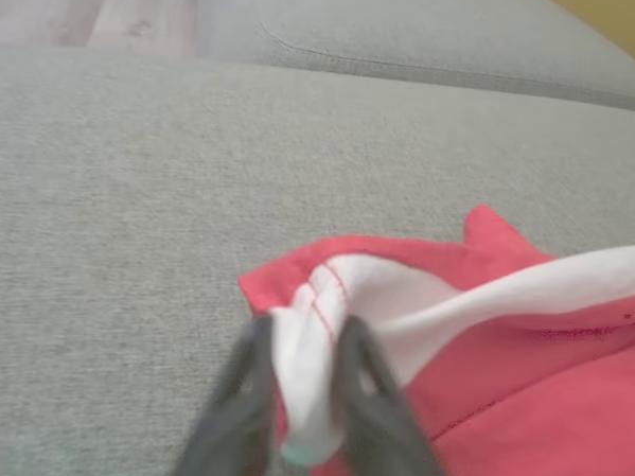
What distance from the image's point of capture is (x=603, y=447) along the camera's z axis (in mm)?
108

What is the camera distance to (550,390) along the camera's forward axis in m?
0.121

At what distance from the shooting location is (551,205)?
0.870 feet

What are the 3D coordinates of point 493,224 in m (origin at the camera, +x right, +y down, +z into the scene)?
(0.068, -0.005, 0.205)

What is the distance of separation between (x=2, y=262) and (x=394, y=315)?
0.442ft

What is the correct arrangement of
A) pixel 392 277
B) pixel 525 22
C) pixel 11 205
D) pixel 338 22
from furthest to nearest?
pixel 525 22, pixel 338 22, pixel 11 205, pixel 392 277

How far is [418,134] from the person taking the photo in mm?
305

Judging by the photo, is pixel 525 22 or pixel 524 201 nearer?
pixel 524 201

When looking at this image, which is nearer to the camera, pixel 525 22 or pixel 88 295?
pixel 88 295

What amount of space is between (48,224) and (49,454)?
0.092 m

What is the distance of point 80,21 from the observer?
137.5 centimetres

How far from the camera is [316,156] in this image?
0.858 ft

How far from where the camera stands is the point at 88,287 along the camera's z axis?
0.169 metres

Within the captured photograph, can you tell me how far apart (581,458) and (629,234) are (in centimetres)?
18.4

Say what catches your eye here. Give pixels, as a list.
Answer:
- white hem [304, 384]

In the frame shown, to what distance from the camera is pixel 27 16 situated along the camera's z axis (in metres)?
1.341

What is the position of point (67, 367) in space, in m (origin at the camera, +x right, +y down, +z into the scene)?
(-0.073, 0.038, 0.146)
